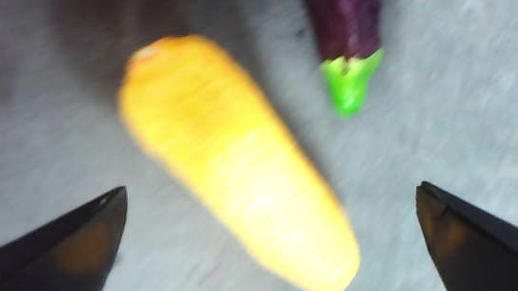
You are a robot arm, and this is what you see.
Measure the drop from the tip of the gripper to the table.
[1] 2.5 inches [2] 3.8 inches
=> 1
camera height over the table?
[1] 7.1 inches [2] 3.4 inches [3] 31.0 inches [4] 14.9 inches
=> 1
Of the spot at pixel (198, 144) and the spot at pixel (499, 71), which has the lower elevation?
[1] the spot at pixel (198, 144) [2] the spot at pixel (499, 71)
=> 2
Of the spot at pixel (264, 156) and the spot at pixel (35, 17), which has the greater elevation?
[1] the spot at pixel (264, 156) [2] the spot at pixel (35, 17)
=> 1
